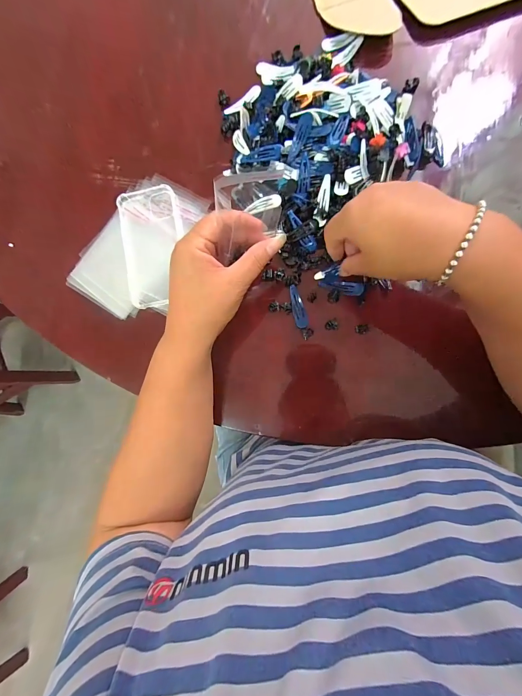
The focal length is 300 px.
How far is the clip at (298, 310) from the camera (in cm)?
32.5
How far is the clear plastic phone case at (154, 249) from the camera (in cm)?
34.5
